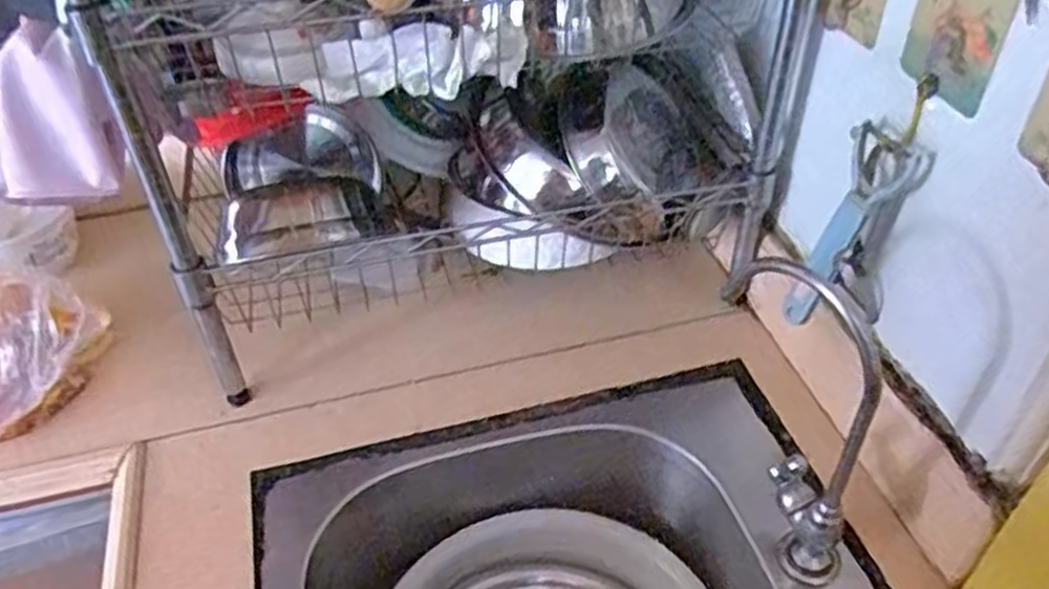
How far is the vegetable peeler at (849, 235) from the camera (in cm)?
57.6
